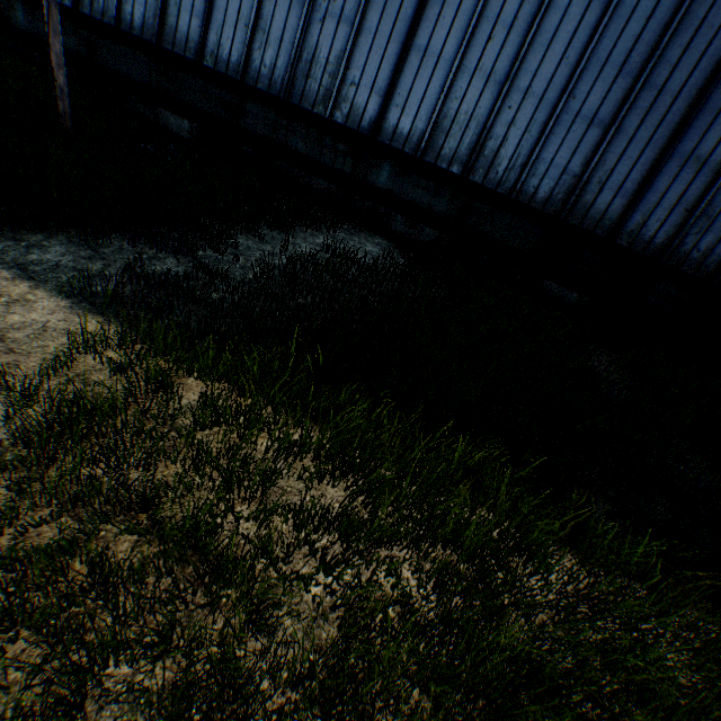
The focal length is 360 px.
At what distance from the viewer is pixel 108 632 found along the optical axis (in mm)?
2004

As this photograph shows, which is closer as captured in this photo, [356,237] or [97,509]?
[97,509]

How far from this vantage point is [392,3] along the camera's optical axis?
30.9ft

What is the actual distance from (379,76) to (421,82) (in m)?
1.21

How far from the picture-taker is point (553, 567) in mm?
3312

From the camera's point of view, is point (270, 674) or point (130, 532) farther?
point (130, 532)

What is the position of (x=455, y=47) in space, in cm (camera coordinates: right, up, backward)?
(248, 814, -939)

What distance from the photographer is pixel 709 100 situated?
8.65 meters

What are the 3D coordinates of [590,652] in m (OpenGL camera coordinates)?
(1.78, -2.26, -2.78)

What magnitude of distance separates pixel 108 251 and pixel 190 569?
495 centimetres

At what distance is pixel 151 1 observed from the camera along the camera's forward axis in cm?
1061

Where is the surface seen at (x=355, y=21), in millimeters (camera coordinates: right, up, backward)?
(-136, 9097, -9688)

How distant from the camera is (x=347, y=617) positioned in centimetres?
254

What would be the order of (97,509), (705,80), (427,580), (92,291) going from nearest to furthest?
(97,509), (427,580), (92,291), (705,80)

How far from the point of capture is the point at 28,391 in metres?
3.03

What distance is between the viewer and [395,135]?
1028cm

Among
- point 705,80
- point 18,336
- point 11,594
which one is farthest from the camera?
point 705,80

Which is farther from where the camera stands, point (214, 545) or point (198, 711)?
point (214, 545)

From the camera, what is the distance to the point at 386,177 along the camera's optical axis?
10789 mm

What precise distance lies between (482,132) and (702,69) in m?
4.96

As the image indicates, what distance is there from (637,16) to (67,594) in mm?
14130

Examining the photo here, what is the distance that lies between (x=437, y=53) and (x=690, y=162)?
23.0 ft

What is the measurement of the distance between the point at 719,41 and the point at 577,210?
4.29 meters
